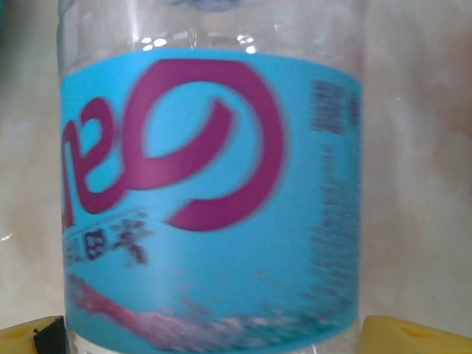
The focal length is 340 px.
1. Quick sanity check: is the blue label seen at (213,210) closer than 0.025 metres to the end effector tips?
No.
